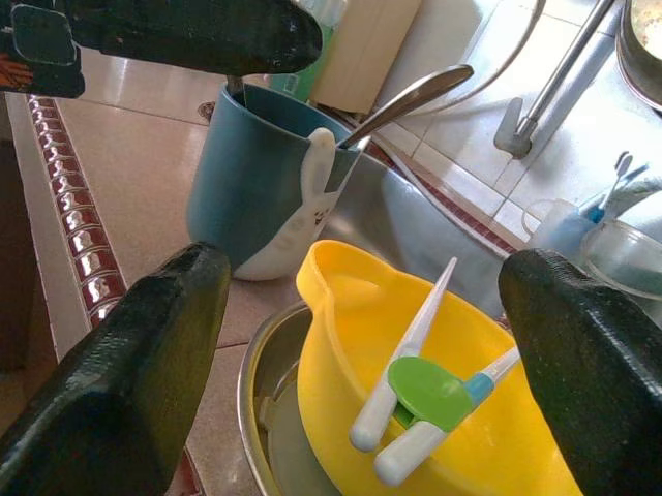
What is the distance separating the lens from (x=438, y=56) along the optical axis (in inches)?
27.68

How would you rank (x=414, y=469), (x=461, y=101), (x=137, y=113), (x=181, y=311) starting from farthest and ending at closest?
(x=461, y=101), (x=137, y=113), (x=414, y=469), (x=181, y=311)

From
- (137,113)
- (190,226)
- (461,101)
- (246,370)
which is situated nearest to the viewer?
(246,370)

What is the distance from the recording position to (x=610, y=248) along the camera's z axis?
1.416 feet

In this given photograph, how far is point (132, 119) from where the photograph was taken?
37.6 centimetres

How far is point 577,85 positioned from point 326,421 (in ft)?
1.960

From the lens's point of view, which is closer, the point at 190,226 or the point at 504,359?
the point at 504,359

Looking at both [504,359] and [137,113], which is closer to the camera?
[504,359]

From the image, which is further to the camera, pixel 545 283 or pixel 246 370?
pixel 246 370

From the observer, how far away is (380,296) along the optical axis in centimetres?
19.8

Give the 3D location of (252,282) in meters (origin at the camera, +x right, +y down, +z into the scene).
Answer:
(-0.049, 0.024, 0.252)

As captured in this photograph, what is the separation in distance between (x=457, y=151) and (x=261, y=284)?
1.711ft

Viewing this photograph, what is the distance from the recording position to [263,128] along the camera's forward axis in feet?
0.631

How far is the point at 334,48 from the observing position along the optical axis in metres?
0.635

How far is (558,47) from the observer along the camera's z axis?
56.9cm

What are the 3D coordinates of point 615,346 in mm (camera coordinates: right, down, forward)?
(44, 16, 64)

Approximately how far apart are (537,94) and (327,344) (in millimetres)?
589

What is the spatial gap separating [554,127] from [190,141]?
481 millimetres

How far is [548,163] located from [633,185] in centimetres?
14.3

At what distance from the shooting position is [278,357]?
0.174 m

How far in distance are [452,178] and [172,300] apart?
2.178 feet

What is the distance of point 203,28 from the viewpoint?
0.120 m

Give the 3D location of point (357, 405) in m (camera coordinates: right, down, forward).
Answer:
(0.007, 0.049, 0.124)
